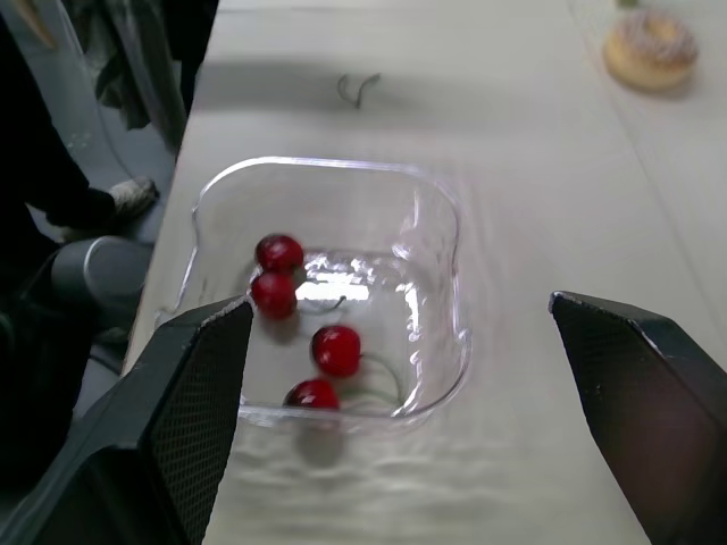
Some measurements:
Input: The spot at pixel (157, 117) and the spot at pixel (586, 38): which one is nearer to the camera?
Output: The spot at pixel (586, 38) is closer to the camera.
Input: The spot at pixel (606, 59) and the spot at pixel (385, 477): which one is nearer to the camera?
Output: The spot at pixel (385, 477) is closer to the camera.
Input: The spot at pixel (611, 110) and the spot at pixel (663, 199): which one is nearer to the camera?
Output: The spot at pixel (663, 199) is closer to the camera.
